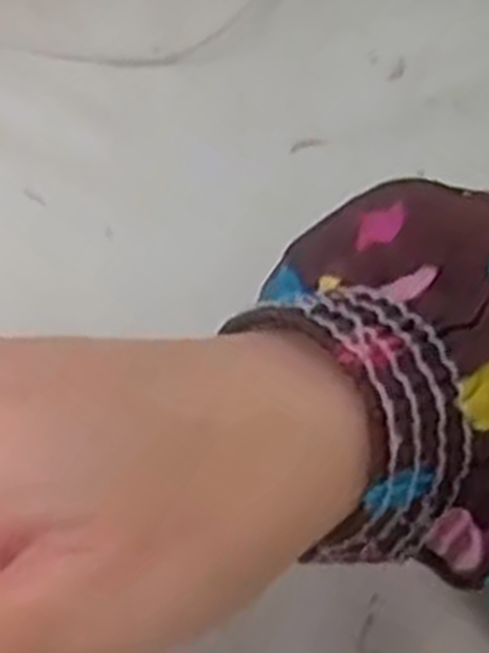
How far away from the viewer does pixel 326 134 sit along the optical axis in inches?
17.69

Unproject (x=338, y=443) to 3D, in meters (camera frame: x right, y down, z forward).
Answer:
(0.017, 0.021, 0.214)

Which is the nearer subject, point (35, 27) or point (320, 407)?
point (320, 407)

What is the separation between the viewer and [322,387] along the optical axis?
21.9 cm

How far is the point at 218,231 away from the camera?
410 mm

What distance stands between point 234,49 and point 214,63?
0.037 feet

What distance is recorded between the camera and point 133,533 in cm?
19.7

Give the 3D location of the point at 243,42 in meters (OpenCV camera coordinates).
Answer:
(0.000, -0.121, 0.468)

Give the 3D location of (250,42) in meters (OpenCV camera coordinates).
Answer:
(0.003, -0.121, 0.468)

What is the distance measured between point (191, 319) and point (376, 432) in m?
0.168

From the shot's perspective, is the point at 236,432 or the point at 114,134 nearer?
the point at 236,432

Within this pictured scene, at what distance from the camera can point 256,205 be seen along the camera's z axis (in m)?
0.422

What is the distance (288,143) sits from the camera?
0.442 metres

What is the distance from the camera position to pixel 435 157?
458 millimetres

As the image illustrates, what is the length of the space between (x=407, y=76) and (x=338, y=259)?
0.226 m

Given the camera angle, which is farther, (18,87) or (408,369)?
(18,87)

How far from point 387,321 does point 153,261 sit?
6.83 inches

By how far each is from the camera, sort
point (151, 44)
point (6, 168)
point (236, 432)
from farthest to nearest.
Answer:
point (151, 44), point (6, 168), point (236, 432)

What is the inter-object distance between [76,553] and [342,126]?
0.297 m

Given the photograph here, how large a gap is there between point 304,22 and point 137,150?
104 millimetres

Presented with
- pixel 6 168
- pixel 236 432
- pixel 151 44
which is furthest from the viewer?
pixel 151 44

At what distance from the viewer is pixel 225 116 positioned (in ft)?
1.464

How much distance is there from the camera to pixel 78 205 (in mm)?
410
